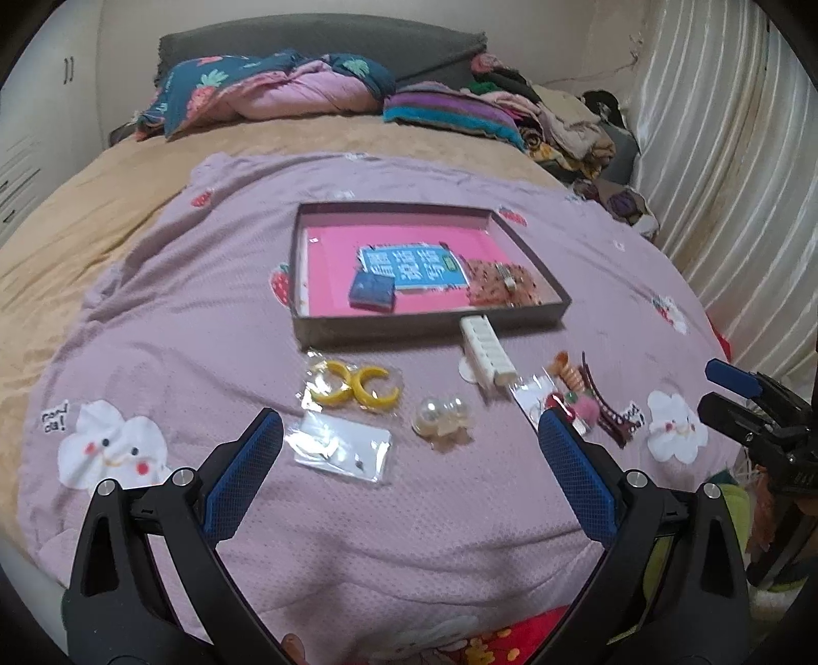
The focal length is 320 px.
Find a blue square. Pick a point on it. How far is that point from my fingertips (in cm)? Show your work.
Where the fingertips would meet: at (407, 408), depth ≈ 13.1 cm
Blue square: at (370, 292), depth ≈ 30.8 cm
Ahead = object depth - fingertip depth = 30.8 - 13.1 = 17.7 cm
Right of the fingertips ≈ -3.6 cm
Down from the fingertips ≈ -6.8 cm
Straight-line distance = sqrt(ahead^2 + right^2 + down^2) = sqrt(17.7^2 + (-3.6)^2 + (-6.8)^2) = 19.3 cm
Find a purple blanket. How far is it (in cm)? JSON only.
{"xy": [180, 345], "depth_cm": 24.3}
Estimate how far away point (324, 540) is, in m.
0.166
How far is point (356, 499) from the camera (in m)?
0.191
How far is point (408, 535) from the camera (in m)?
0.176
